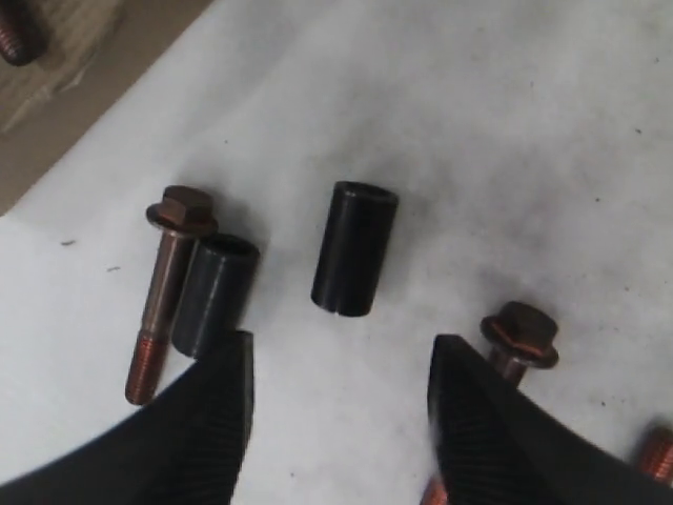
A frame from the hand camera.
measured depth of the bench at (526, 157) ... 0.139 metres.
direct distance the black sleeve at (353, 247)–the bench at (526, 157) ... 0.052 metres.
closer to viewer the spot at pixel (175, 23) vs the spot at pixel (155, 420) ... The spot at pixel (155, 420).
the black sleeve at (353, 247) observed depth ... 0.138 metres.
the spot at pixel (610, 58) or the spot at pixel (304, 409) farther away ... The spot at pixel (304, 409).
